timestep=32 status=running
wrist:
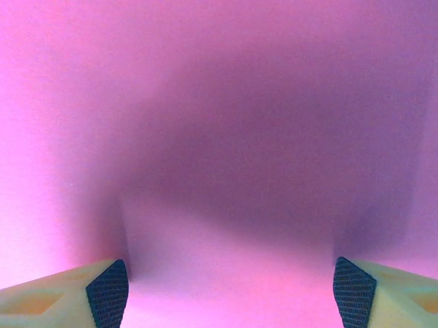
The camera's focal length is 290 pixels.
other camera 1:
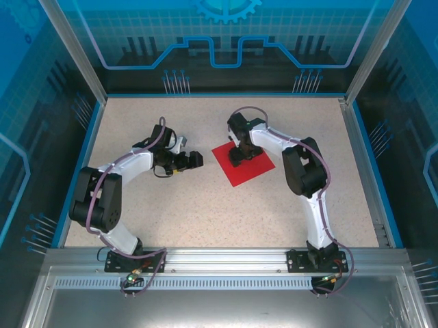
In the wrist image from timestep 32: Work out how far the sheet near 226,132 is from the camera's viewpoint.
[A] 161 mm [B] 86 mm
B
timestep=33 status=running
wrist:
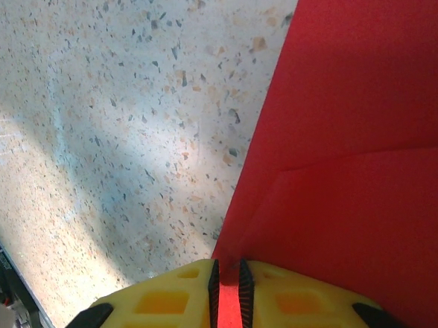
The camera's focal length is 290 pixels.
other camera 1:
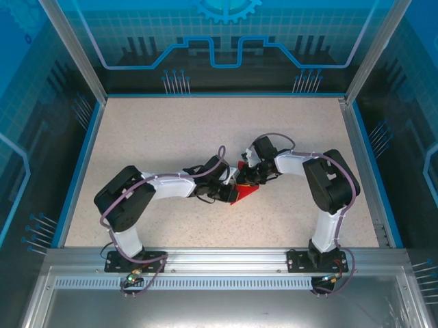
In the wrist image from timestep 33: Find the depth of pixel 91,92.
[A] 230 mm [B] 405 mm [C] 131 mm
C
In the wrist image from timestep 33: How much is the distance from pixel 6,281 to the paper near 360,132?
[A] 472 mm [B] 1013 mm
A
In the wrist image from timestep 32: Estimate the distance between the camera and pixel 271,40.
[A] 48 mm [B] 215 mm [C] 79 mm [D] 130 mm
C
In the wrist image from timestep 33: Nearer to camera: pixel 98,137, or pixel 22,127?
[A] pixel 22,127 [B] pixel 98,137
B
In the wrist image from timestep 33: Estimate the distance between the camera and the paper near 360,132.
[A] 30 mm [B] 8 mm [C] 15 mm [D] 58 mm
D
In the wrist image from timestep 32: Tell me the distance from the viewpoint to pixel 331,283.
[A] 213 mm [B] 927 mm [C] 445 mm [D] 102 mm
D
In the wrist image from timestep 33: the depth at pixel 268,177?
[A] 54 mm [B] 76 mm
B
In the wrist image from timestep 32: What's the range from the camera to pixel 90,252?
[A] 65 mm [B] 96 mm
B
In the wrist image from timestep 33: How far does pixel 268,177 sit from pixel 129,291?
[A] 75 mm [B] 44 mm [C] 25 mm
B
